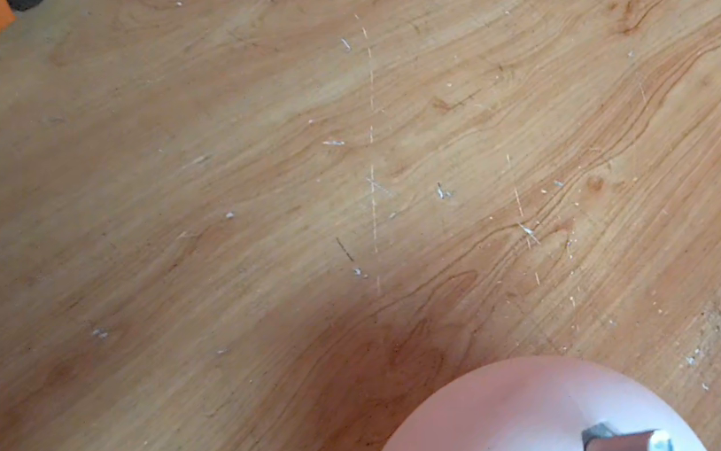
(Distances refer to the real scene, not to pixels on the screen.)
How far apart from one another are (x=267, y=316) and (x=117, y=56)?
11.2cm

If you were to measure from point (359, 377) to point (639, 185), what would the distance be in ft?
0.56

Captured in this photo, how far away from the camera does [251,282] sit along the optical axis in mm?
252

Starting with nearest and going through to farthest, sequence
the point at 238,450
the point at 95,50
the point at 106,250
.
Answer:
the point at 238,450 < the point at 106,250 < the point at 95,50

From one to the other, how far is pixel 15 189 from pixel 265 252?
8.2 cm

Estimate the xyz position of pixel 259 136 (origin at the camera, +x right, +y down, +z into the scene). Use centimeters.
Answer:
(-3.6, -3.2, 27.4)

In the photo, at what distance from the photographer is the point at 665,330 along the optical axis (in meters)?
0.26

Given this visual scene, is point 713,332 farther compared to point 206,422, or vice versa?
point 713,332

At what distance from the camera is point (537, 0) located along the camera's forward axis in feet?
1.06

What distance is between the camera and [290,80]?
28.5cm

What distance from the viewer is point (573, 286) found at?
0.873 ft

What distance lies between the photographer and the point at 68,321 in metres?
0.24

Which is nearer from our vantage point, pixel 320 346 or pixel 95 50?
pixel 320 346

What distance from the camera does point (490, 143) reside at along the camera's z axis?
0.29 metres

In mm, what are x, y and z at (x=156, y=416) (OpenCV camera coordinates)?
(-66, 63, 231)

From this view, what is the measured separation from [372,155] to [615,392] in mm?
161

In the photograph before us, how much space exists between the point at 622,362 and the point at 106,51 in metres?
0.24

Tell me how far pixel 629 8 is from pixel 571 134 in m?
0.10

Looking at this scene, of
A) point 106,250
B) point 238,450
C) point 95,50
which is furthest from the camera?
point 95,50

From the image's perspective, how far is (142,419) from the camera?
0.23 m

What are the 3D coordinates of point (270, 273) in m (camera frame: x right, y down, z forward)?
(-0.031, 0.019, 0.254)

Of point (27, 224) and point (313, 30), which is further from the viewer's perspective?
point (313, 30)

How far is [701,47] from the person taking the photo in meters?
0.33
